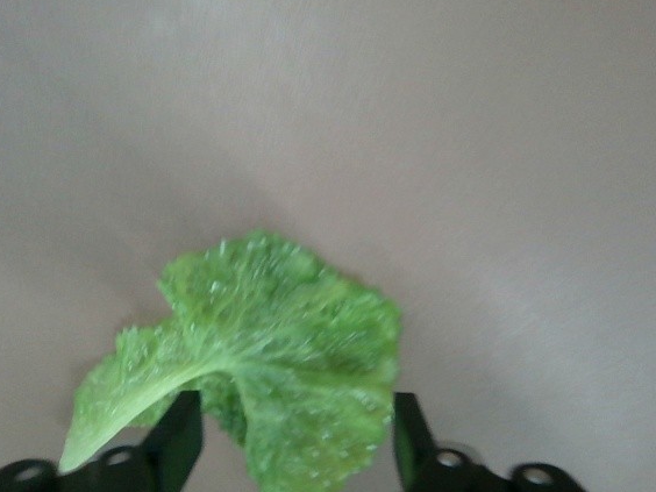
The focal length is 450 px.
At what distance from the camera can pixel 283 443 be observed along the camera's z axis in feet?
0.68

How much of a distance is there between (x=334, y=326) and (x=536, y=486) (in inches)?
4.89

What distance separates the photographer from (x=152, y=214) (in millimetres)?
220

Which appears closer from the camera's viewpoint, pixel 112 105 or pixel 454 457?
pixel 454 457

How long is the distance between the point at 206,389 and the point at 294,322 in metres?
0.06

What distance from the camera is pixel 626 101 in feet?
0.69

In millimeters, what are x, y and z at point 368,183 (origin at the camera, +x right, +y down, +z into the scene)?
(19, -30, 217)

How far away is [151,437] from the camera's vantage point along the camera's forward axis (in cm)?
12.4

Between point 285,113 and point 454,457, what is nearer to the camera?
point 454,457

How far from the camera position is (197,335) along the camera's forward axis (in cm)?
21.3

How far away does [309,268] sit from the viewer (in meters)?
0.22

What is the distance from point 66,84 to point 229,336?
0.464 ft

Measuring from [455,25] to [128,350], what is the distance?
0.22 meters

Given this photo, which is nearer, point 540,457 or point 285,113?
point 285,113

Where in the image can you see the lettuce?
(263, 363)

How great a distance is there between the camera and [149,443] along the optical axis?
4.77 inches

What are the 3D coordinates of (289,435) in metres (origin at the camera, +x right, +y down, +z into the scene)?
(-0.018, 0.088, 0.207)

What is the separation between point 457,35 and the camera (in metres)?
0.21
